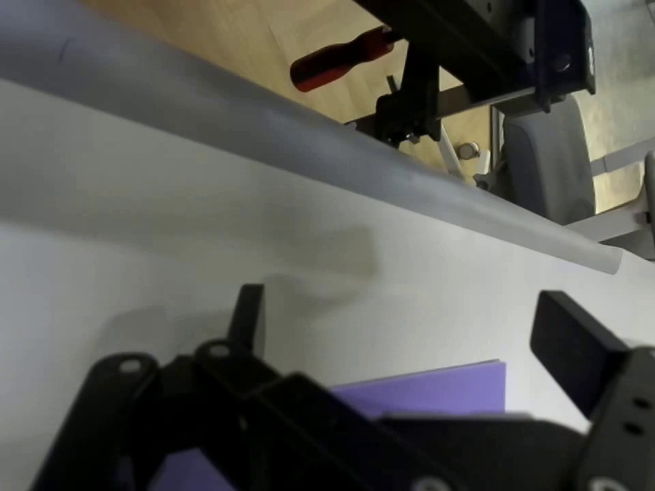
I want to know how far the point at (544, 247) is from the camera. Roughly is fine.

0.40 meters

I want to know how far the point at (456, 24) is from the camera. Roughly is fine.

0.26 meters

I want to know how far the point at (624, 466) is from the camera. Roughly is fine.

0.08 meters

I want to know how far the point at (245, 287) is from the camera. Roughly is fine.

0.15 meters

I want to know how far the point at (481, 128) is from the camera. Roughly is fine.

2.15 meters

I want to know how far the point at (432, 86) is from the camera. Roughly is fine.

0.34 meters

